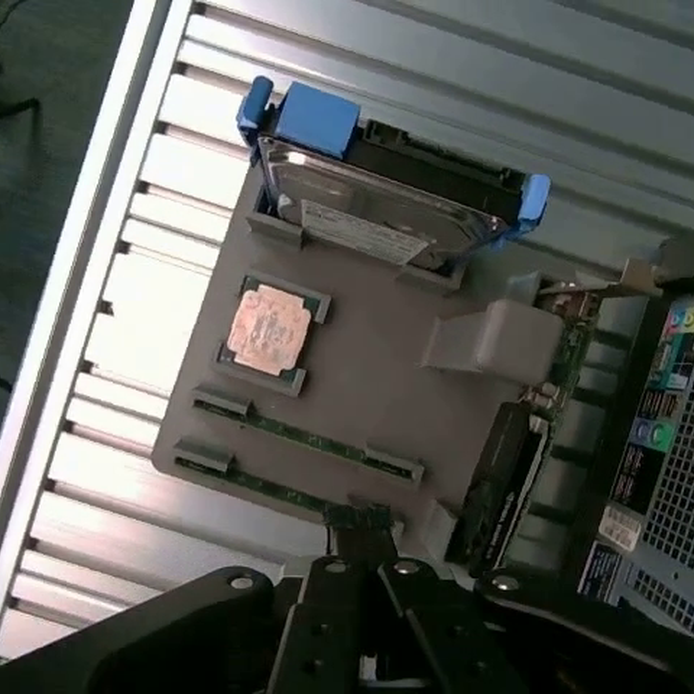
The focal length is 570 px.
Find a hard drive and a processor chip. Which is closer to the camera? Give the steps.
Hard drive: at (376, 191), depth: about 21.5 cm
Processor chip: at (268, 333), depth: about 34.1 cm
Compare the depths: 21.5 < 34.1
Answer: hard drive
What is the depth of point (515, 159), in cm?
36.5
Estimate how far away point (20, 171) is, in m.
1.175
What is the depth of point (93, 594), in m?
0.365
